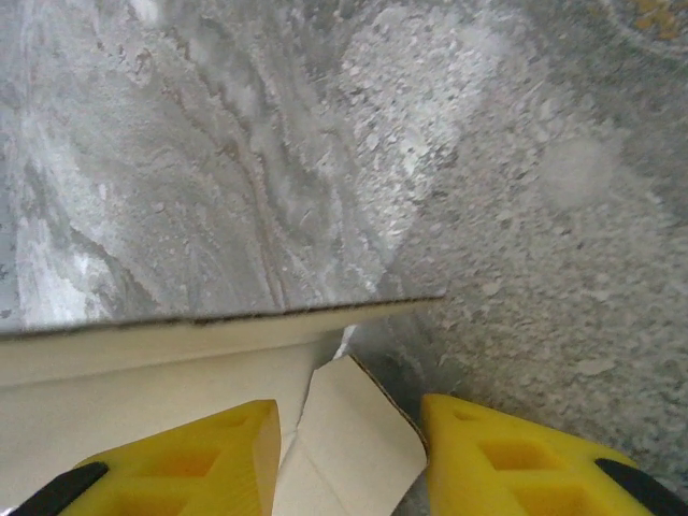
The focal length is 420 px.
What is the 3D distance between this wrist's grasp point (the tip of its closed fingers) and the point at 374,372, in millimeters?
20

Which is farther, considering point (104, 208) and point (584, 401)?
point (104, 208)

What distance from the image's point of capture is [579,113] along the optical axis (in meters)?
0.072

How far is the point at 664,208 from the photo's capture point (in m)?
0.065

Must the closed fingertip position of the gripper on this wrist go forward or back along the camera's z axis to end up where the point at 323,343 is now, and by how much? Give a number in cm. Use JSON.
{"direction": "forward", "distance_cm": 2.4}

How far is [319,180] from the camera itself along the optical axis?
0.119 metres

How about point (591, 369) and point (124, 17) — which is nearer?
point (591, 369)

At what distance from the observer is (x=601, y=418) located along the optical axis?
0.074 meters

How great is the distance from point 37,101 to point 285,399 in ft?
1.243

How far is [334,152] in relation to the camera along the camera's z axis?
11.4 centimetres

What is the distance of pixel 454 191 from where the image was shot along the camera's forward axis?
9.0cm

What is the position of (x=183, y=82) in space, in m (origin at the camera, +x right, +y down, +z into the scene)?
(-0.066, -0.072, 0.170)

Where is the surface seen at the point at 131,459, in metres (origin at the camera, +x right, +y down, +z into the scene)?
(-0.034, 0.032, 0.066)

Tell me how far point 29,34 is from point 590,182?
1.456 ft

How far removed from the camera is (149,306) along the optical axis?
219mm

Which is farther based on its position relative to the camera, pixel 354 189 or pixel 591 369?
pixel 354 189

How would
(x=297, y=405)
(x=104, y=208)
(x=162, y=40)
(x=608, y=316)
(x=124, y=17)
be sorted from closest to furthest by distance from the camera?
(x=608, y=316), (x=297, y=405), (x=162, y=40), (x=124, y=17), (x=104, y=208)

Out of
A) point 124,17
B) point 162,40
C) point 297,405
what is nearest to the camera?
point 297,405

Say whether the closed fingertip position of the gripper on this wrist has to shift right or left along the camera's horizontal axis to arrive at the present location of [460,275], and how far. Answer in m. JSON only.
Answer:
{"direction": "right", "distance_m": 0.024}

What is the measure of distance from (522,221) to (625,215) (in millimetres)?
17

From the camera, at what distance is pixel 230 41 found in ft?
0.469

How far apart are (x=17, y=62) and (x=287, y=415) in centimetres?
45.4

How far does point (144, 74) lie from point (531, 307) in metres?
0.198

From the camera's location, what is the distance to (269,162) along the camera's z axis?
0.442ft

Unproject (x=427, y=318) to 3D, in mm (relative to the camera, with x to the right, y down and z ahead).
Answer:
(19, 14, 98)

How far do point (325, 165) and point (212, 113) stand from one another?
65mm

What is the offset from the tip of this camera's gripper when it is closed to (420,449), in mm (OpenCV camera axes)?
(16, 8, 2)
